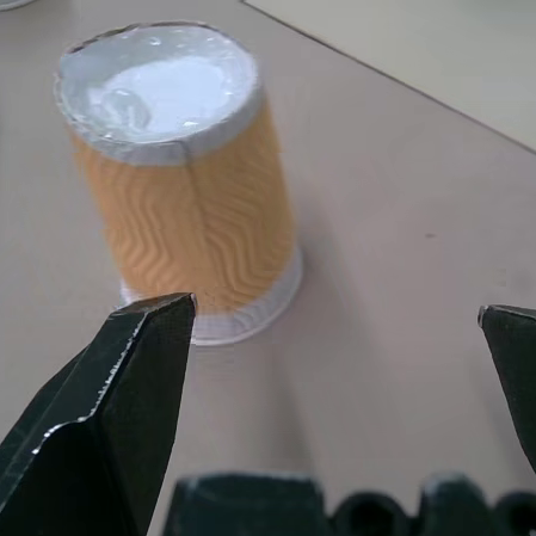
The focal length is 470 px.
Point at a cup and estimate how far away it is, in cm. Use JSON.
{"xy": [162, 102], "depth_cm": 12.4}
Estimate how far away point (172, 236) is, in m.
0.136
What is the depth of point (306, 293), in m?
0.185
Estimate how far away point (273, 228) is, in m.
0.157
